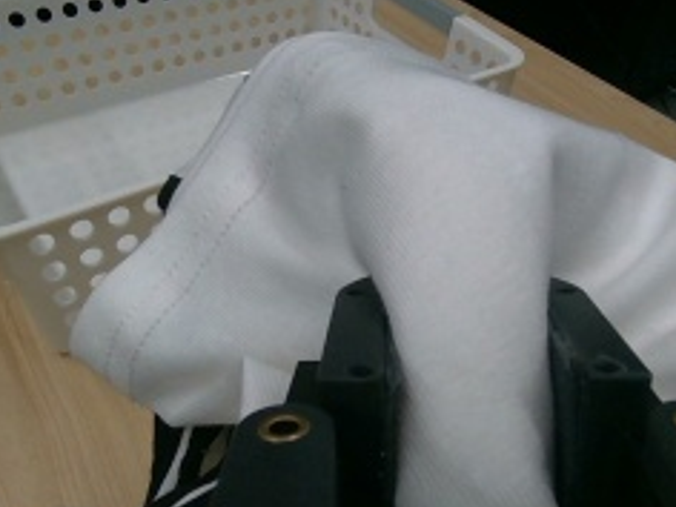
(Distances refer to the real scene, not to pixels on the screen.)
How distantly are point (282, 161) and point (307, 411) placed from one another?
0.061 m

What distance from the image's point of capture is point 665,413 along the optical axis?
0.065m

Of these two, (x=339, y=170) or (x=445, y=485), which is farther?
(x=339, y=170)

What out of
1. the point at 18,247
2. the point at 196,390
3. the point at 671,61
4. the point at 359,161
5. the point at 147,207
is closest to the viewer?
the point at 359,161

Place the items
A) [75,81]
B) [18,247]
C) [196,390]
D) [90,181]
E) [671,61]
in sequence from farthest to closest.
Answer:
[671,61] > [75,81] > [90,181] > [18,247] > [196,390]

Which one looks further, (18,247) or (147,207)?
(147,207)

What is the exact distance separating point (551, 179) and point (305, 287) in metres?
0.046

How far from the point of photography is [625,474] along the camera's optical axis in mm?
69

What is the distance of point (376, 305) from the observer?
0.090 meters

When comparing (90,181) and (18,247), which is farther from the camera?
(90,181)

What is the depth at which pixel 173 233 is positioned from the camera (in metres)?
0.134

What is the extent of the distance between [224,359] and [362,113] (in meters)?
0.051

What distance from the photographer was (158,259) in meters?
0.132

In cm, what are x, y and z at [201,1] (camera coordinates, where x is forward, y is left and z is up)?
(44.0, 9.1, 17.1)

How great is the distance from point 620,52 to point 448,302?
168.4cm

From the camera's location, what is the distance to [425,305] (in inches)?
3.26

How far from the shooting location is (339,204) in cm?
10.3

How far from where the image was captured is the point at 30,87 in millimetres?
411

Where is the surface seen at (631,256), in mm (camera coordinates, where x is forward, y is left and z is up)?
(102, -50, 0)

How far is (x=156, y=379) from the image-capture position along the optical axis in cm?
11.8

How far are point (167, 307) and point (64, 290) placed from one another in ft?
0.554

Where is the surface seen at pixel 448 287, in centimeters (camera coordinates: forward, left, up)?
(8.3, -1.5, -0.5)
